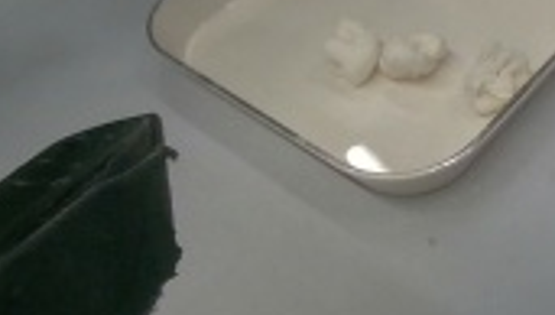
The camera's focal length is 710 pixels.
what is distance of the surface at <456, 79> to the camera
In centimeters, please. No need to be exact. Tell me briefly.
In this image, the depth of the surface at <456, 79> is roughly 24 centimeters.

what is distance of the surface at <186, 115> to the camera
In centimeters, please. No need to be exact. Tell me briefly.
In this image, the depth of the surface at <186, 115> is roughly 27 centimeters.

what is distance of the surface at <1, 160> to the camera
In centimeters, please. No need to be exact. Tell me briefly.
In this image, the depth of the surface at <1, 160> is roughly 28 centimeters.

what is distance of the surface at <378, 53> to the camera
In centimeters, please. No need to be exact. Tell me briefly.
In this image, the depth of the surface at <378, 53> is roughly 25 centimeters.

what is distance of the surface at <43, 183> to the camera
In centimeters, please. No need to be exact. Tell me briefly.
In this image, the depth of the surface at <43, 183> is roughly 8 centimeters.

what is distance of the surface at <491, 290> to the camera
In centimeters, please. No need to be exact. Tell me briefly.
In this image, the depth of the surface at <491, 290> is roughly 19 centimeters.

